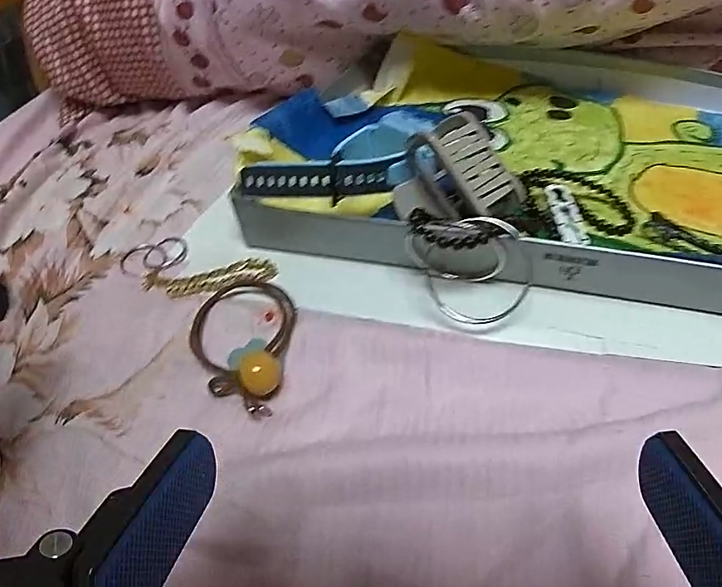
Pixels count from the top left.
> What's the 3D distance the spot at x=421, y=344 to the spot at x=194, y=238? [cm] Use a full sentence.
The spot at x=421, y=344 and the spot at x=194, y=238 are 16.4 cm apart.
> For my depth test, please say which of the spot at x=657, y=116 and the spot at x=367, y=191 is the farther object. Use a full sentence.
Of the spot at x=657, y=116 and the spot at x=367, y=191, the one sitting further away is the spot at x=657, y=116.
> Range to the spot at x=70, y=545? [cm] Use a full sentence.
The spot at x=70, y=545 lies at roughly 6.8 cm from the camera.
> Is the spot at x=421, y=344 more than 10 cm from where the picture was taken?
Yes
> Given 22 cm, is the spot at x=349, y=87 nearer the camera than that?
No
> depth of the spot at x=194, y=238
[cm] Use a full sentence.
The camera sees the spot at x=194, y=238 at a depth of 30.3 cm.
> Tell me the distance from the viewpoint to the spot at x=518, y=142. [cm] Use a full sentence.
From the viewpoint of this photo, the spot at x=518, y=142 is 32.6 cm away.
> How far apart, point to point, are the spot at x=518, y=142 and the spot at x=70, y=545? [cm] Use a full sentence.
The vector from the spot at x=518, y=142 to the spot at x=70, y=545 has a length of 33.5 cm.
